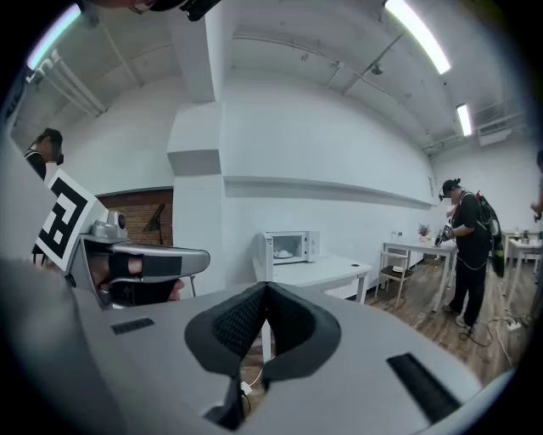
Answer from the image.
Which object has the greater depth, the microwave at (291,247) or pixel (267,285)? the microwave at (291,247)
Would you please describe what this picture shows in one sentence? A wide-angle view from a gripper shows a bright room with pale walls, white tables and a wood-look floor, with people wearing dark clothing and caps at the sides.
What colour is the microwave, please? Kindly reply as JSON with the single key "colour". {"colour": "white"}
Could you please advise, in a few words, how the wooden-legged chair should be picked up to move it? Grip its frame firmly and lift.
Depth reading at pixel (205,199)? around 0.93m
